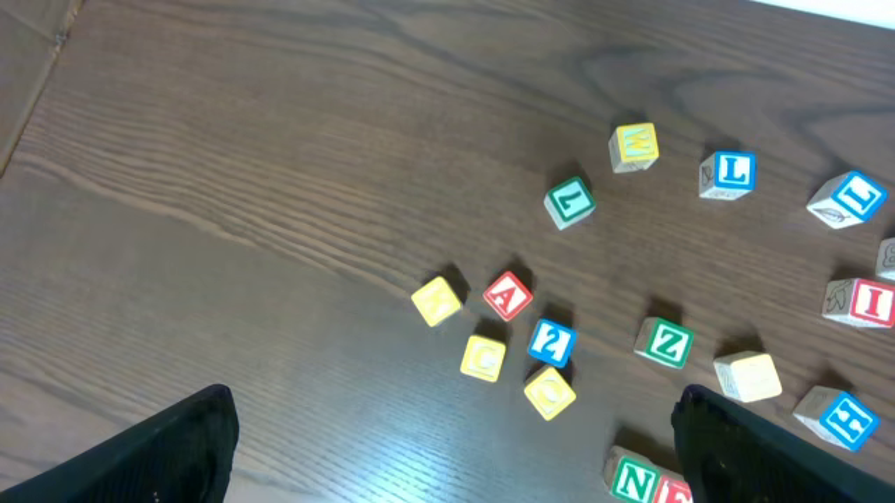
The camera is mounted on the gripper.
If the wooden cube seen at [744, 369] is going to bump into the yellow-faced cube seen at [548, 390] by moving sideways, it has to move which way in the picture, left or right? Return JSON.
Answer:
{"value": "left"}
Sorting the block seen at [846, 201] and the yellow-faced cube seen at [548, 390] by pixel x in descending order, which comes first, the block seen at [846, 201] or the yellow-faced cube seen at [548, 390]? Return JSON.
Answer:
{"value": "the block"}
